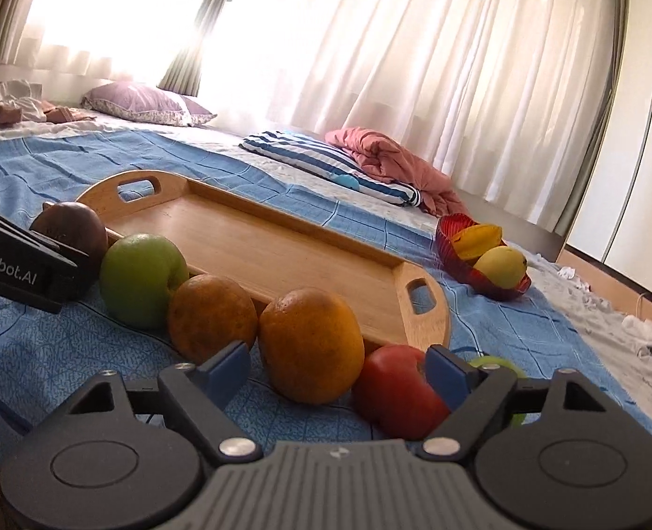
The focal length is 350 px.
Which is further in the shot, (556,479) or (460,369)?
(460,369)

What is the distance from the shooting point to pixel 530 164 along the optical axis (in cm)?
160.3

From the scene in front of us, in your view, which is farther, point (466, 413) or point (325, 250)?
point (325, 250)

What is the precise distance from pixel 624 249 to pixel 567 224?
0.59m

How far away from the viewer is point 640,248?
3.066 ft

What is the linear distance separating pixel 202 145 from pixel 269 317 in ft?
3.33

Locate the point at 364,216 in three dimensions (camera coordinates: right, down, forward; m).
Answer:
(0.081, -0.101, 0.725)

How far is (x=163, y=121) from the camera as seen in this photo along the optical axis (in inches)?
52.31

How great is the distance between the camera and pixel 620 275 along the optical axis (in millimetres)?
1034

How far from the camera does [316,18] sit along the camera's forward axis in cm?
152.1

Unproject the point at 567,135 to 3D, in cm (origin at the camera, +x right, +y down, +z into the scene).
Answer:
(133.5, -72.5, 151.0)

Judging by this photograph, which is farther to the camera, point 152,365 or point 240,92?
point 240,92

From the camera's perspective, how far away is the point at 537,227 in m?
1.70

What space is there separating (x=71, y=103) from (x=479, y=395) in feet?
5.45

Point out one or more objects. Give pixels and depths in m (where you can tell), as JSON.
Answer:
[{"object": "red tomato", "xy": [399, 391], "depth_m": 0.179}, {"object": "red bowl", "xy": [470, 274], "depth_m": 0.551}, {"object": "dark brown fruit", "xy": [71, 234], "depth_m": 0.173}, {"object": "empty wooden tray", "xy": [270, 245], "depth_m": 0.385}, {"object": "small green apple", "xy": [511, 368]}]

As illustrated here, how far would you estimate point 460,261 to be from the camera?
1.838ft

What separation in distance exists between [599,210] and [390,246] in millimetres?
1362

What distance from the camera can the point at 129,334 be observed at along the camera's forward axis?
0.581 feet
